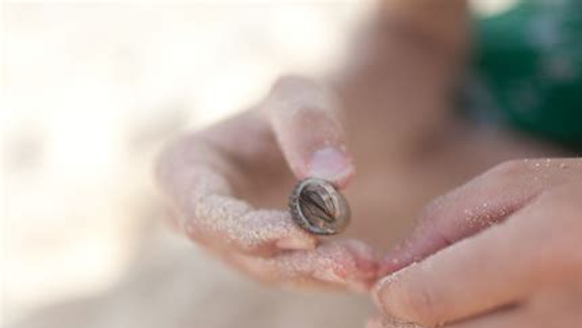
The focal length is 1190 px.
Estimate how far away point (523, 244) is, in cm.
23.0
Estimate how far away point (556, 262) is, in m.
0.23
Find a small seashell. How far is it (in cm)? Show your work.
Location: (318, 206)
Edge pixels: (294, 187), (345, 227)
Apparent size = √((345 - 294)² + (227 - 187)²) = 65 px
Physical size ≈ 1.5 cm
Depth = focal length · physical size / apparent size = 1190 · 1.5 / 65 = 27.5 cm
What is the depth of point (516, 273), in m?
0.23
